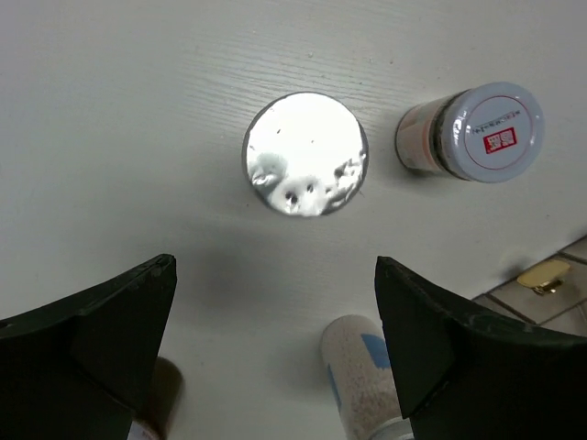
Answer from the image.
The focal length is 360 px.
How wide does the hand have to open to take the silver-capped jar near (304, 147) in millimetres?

Measured across, the silver-capped jar near (304, 147) comes to 58 millimeters.

